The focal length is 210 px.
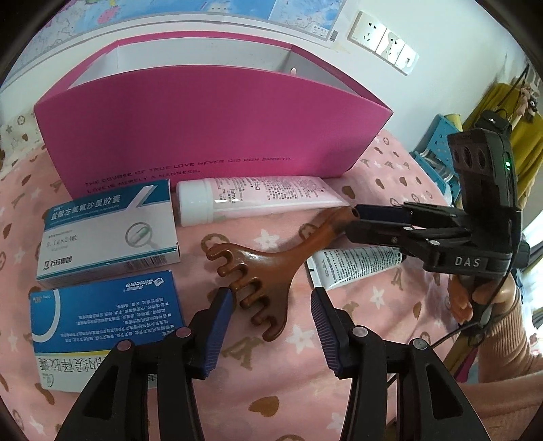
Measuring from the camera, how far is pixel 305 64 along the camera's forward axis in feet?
0.779

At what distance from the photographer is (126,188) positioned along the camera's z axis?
126 millimetres

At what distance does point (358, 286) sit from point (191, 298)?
0.419 feet

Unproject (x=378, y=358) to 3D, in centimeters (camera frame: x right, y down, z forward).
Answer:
(3.7, 4.2, 5.8)

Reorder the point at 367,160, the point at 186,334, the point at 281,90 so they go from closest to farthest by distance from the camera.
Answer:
the point at 186,334 → the point at 281,90 → the point at 367,160

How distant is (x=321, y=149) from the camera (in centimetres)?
17.8

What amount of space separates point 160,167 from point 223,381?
0.487 ft

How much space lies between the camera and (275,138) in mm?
148

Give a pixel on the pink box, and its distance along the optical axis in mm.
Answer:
(210, 136), 126 mm

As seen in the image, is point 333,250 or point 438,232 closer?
point 438,232

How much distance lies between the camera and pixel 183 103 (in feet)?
0.312

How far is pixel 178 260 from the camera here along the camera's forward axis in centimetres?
12.9

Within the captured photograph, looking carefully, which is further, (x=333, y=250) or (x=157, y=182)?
(x=333, y=250)

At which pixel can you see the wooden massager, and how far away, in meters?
(272, 261), 0.138 meters

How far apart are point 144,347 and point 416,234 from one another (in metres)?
0.167

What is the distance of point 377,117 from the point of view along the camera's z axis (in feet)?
0.509

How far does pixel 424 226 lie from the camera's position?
171 millimetres

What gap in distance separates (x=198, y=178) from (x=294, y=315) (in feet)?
0.420

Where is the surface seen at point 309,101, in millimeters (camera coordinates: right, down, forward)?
(26, -98, 124)
